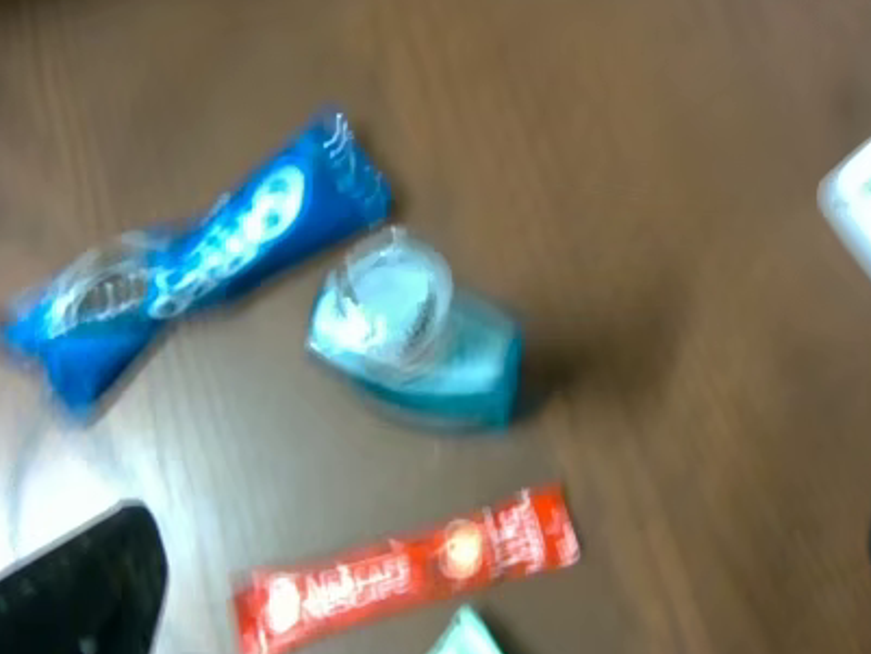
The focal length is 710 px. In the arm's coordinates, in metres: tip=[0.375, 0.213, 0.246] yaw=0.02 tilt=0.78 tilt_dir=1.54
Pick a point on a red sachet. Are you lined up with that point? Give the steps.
Red sachet: pixel (511, 542)
Where the gripper would land if lowered vertically: (471, 552)
Offset right in the image ≈ 0.019 m
Offset up in the image ≈ 0.005 m
Image right, in the arm's axes = (cos(yaw), sin(yaw)) = (cos(0.02), sin(0.02)) = (1.000, 0.020)
Image up, in the arm's axes = (-sin(yaw), cos(yaw)) = (-0.020, 1.000)
Move = offset right × image right + offset up × image up = 0.019 × (1.000, 0.020) + 0.005 × (-0.020, 1.000) = (0.019, 0.005) m
Goal = tip + move = (0.375, 0.213) + (0.019, 0.005) = (0.394, 0.218) m
Distance to move = √(0.019² + 0.005²) = 0.01965 m
Lined up (within 0.02 m)? 0.01965 < 0.02, so yes
